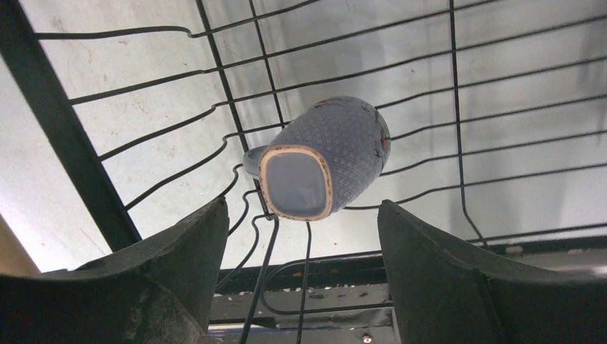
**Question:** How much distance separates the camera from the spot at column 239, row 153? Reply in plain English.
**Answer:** The camera sees the spot at column 239, row 153 at a depth of 286 millimetres.

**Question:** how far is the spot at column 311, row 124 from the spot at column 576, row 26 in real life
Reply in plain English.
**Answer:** A string stretched from the spot at column 576, row 26 to the spot at column 311, row 124 would measure 204 millimetres.

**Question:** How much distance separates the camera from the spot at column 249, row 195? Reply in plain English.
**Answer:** From where the picture was taken, the spot at column 249, row 195 is about 303 millimetres away.

